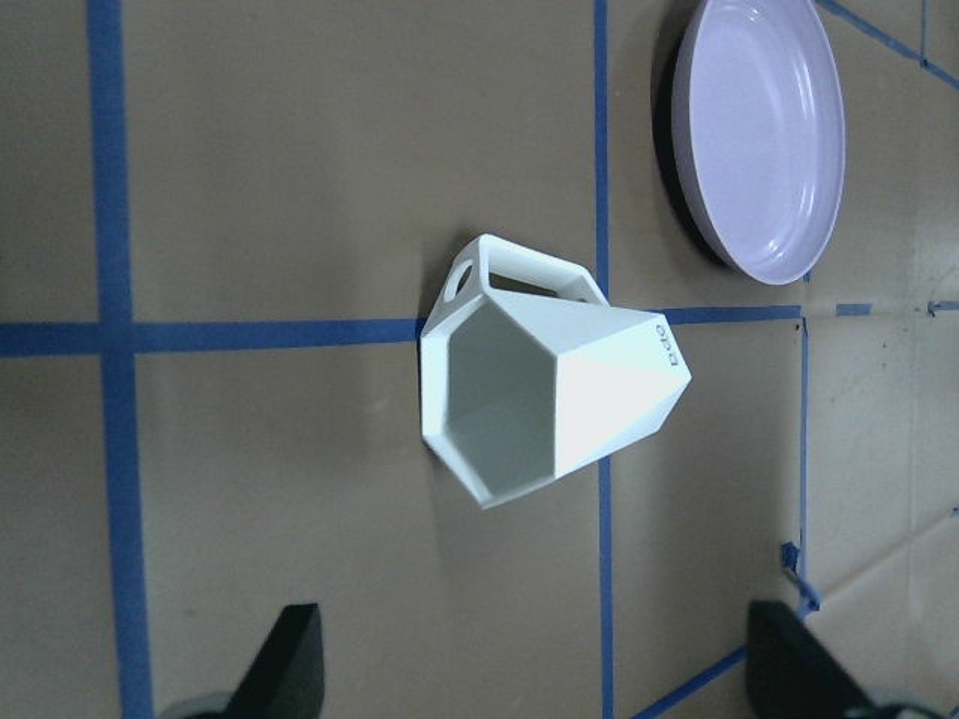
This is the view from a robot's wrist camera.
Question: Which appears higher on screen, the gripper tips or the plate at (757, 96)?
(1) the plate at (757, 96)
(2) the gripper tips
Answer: (1)

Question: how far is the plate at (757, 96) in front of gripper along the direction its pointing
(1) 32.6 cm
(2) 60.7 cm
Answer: (1)

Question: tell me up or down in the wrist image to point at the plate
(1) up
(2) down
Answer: (1)

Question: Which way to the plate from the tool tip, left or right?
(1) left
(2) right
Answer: (2)

